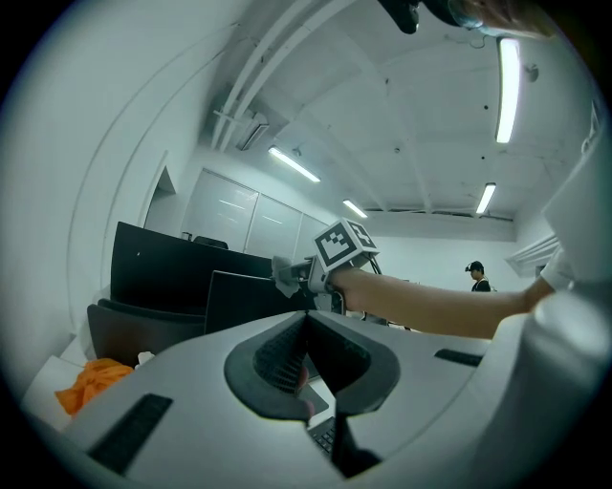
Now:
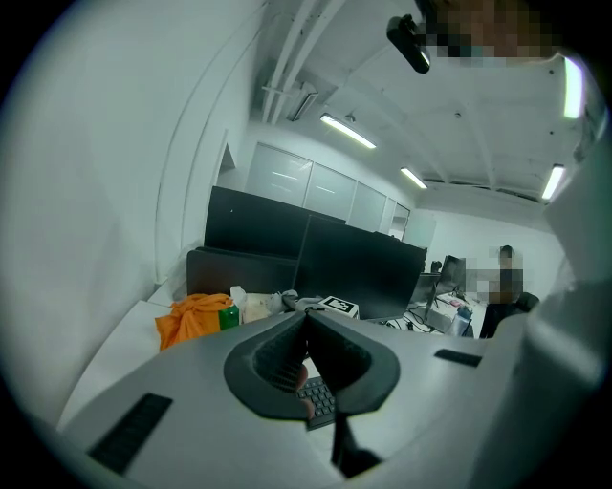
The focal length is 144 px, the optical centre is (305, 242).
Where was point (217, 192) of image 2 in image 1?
[124, 230]
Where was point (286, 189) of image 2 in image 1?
[229, 220]
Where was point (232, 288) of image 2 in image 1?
[141, 354]
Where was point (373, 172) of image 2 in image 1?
[317, 204]
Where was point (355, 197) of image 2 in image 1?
[301, 227]
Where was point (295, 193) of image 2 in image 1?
[238, 224]
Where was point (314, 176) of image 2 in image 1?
[259, 206]
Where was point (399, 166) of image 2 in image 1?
[341, 198]
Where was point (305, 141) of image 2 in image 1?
[252, 172]
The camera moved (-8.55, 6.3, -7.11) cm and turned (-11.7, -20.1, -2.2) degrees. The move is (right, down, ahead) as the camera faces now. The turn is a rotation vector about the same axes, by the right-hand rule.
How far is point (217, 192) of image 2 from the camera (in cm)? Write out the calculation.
Match in image 1: (124, 230)
Lens distortion: too large to triangulate
Depth ≈ 46.6 cm
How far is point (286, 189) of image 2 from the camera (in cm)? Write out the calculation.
Match in image 1: (229, 220)
Lens distortion: small
Without the rotation = (229, 220) rotated by (11.7, 20.1, 2.2) degrees = (285, 191)
Parallax in y = 191 - 189 = 2 px, too small to triangulate
Depth ≈ 275.2 cm
